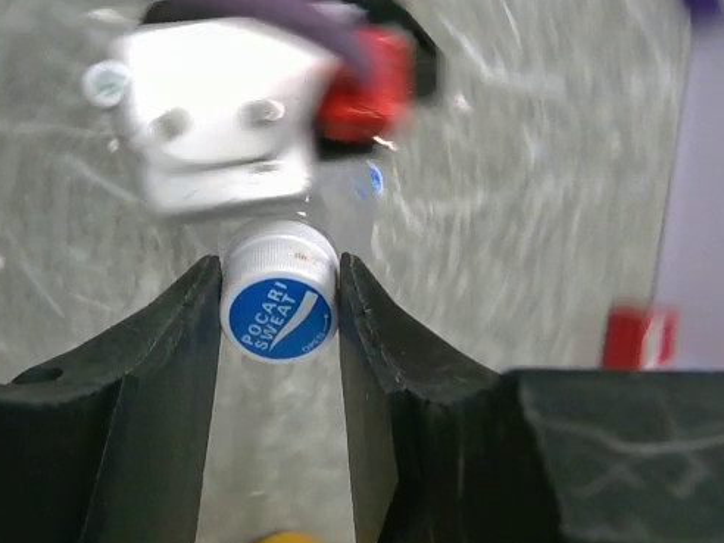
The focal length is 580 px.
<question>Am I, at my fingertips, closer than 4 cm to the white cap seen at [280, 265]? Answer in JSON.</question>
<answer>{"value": true}</answer>
